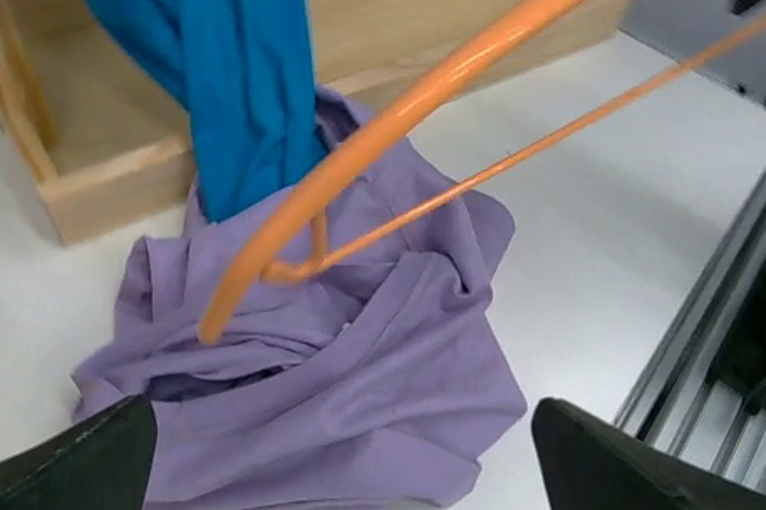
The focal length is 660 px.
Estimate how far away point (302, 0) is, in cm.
45.6
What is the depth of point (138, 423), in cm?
13.5
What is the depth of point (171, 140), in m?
0.458
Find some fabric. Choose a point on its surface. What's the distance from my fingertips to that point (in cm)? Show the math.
Where the fingertips would meet: pixel (349, 414), depth ~ 14.9 cm
Fabric: pixel (352, 391), depth ~ 35.0 cm
Ahead = object depth - fingertip depth = 35.0 - 14.9 = 20.1 cm
Right of the fingertips ~ -0.1 cm
Down from the fingertips ~ 1.4 cm
Distance = sqrt(ahead**2 + right**2 + down**2) = sqrt(20.1**2 + (-0.1)**2 + 1.4**2) = 20.1 cm
